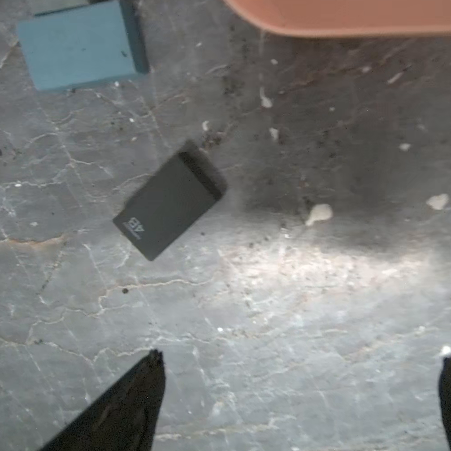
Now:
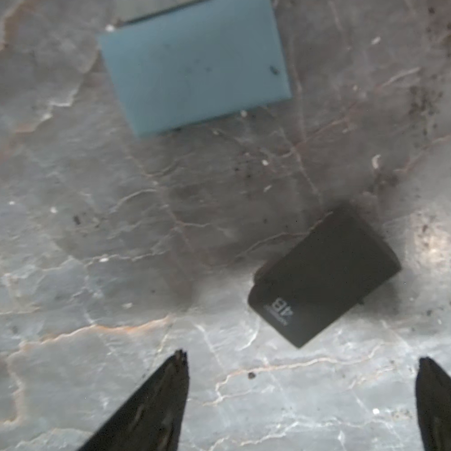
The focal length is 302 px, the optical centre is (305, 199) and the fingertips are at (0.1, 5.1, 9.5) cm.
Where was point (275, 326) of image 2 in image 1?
[131, 240]
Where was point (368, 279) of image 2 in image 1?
[197, 209]
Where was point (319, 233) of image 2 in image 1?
[163, 171]
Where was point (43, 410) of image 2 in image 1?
out of view
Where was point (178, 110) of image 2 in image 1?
[65, 76]
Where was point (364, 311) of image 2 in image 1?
[205, 241]
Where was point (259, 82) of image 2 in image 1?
[115, 61]
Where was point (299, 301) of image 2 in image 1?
[148, 221]
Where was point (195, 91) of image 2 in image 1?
[75, 63]
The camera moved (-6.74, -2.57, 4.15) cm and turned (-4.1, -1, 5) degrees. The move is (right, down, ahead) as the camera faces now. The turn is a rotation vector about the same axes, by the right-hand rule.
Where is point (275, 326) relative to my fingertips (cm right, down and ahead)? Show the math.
Same point in image 1: (131, 240)
Lens distortion: small
Without the rotation = (131, 240) rotated by (4.1, 1, -5) degrees = (143, 232)
Parallax in x = 143 - 275 = -132 px
Pixels from centre = 143 - 305 = -162 px
Depth = (focal length × move right - pixels from centre × move ahead) / parallax = (302 × (-6.74) - (-162) × 4.15) / (-132) = (-2035.48 - (-672.3)) / (-132) = -1363.18 / (-132) = 10.3 cm
Right of the camera ≈ -1.0 cm
Down from the camera ≈ 4.1 cm
From the fingertips = (right, down, depth) - fingertips = (-1.0, 4.1, 10.3) - (0.1, 5.1, 9.5) = (-1.1, -1.0, 0.8) cm
If I closed now, would that point be between the fingertips? maybe
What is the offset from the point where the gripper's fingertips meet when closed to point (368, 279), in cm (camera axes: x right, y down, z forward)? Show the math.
Same point in image 1: (197, 209)
Lens distortion: small
Without the rotation = (197, 209) rotated by (4.1, 1, -5) degrees = (203, 196)
Parallax in x = 203 - 368 = -165 px
Pixels from centre = 203 - 305 = -102 px
Depth = (focal length × move right - pixels from centre × move ahead) / parallax = (302 × (-6.74) - (-102) × 4.15) / (-165) = (-2035.48 - (-423.3)) / (-165) = -1612.18 / (-165) = 9.8 cm
Right of the camera = (x - centre x) × depth / focal length = (368 - 305) × 9.8 / 302 = 2.0 cm
Down from the camera = (y - centre y) × depth / focal length = (279 - 199) × 9.8 / 302 = 2.6 cm
From the fingertips = (right, down, depth) - fingertips = (2.0, 2.6, 9.8) - (0.1, 5.1, 9.5) = (1.9, -2.5, 0.3) cm
If I closed now, would that point be between the fingertips? no
